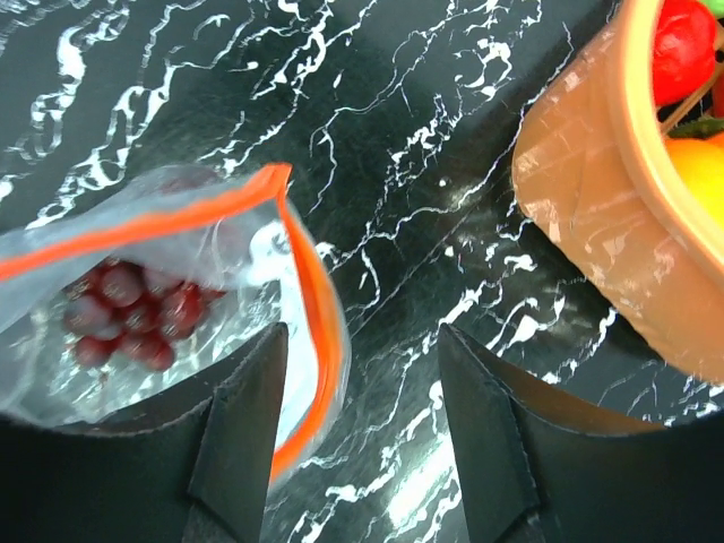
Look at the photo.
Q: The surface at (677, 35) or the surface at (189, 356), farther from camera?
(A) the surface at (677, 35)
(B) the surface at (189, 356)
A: B
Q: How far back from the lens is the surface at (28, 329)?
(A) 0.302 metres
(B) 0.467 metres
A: A
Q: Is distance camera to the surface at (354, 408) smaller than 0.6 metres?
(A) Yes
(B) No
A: A
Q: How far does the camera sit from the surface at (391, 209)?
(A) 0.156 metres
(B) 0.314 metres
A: B
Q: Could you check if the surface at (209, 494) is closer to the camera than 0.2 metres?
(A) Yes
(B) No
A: A
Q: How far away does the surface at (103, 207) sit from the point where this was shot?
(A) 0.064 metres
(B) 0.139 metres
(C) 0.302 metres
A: C
